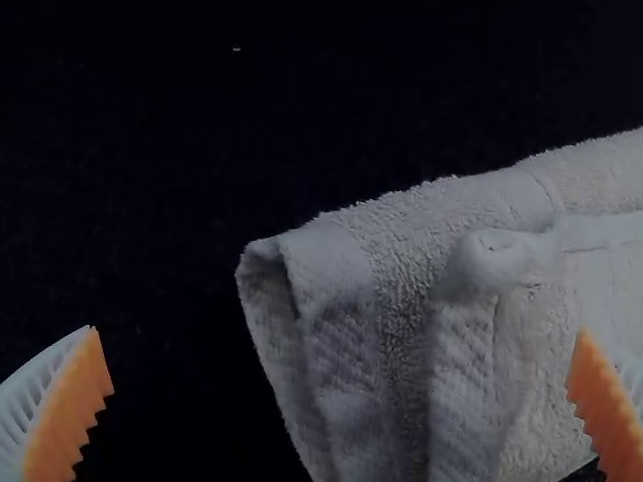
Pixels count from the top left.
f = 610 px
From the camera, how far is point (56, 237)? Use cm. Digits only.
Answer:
15.7
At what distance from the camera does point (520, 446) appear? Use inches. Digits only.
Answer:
5.1
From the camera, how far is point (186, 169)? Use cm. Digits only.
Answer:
17.3
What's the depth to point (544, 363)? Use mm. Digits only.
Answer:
136
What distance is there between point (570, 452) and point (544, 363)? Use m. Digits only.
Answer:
0.026
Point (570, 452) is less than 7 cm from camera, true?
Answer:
no
